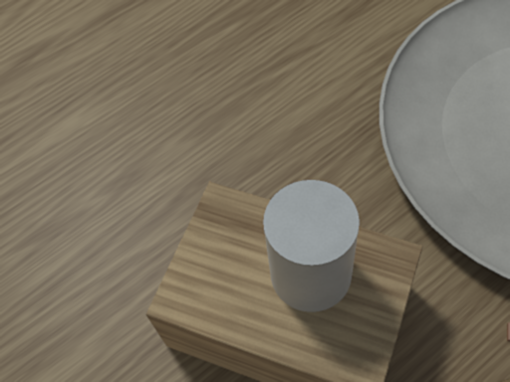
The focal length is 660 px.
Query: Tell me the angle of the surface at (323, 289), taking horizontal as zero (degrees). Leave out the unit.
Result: 90
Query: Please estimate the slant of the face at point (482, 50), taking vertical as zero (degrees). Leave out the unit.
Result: 76
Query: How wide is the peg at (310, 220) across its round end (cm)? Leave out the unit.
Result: 4.0
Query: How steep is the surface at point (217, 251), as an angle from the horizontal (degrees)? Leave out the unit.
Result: 0
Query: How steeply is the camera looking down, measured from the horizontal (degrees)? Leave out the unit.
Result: 60
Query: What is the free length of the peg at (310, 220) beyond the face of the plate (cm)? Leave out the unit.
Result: 5.7
